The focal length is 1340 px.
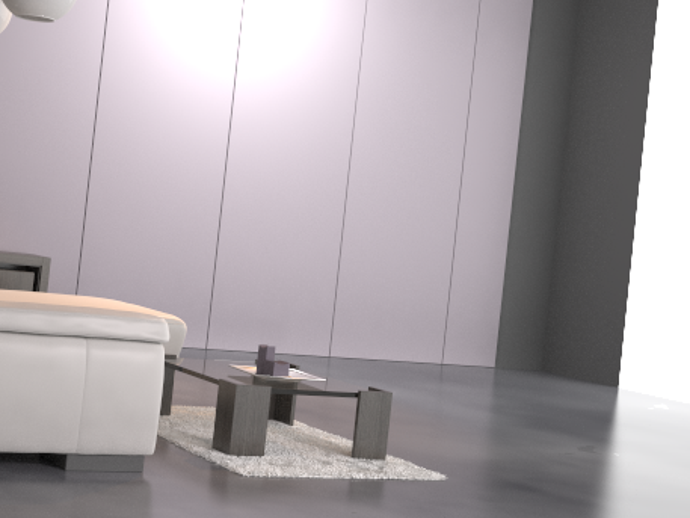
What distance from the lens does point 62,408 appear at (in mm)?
4359

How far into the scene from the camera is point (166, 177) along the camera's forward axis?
907 cm

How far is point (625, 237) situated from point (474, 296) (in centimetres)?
120

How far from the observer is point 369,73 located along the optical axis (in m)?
9.84

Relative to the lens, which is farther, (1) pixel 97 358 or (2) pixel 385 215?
(2) pixel 385 215

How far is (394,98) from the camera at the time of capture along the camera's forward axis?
32.7ft

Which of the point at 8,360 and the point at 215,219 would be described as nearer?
the point at 8,360

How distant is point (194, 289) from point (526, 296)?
2.90 meters

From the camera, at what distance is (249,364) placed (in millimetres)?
5924

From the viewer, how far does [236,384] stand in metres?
5.03

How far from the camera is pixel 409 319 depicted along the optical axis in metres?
10.2

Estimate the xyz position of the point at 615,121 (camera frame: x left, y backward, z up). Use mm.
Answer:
(-2037, -10392, 1048)

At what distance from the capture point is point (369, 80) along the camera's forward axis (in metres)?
9.85

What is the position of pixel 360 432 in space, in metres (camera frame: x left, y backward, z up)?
(-0.06, -5.32, -0.68)

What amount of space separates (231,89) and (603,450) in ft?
13.0

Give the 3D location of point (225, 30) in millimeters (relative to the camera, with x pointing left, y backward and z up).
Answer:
(826, -9219, 1586)

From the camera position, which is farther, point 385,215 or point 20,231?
point 385,215

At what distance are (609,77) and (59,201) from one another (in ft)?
14.5

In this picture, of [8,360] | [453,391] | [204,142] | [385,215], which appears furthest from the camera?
[385,215]

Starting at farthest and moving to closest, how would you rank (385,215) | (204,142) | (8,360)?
1. (385,215)
2. (204,142)
3. (8,360)

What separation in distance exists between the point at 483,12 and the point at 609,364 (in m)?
2.81

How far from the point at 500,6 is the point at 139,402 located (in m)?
6.67

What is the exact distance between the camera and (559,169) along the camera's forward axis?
10.8m
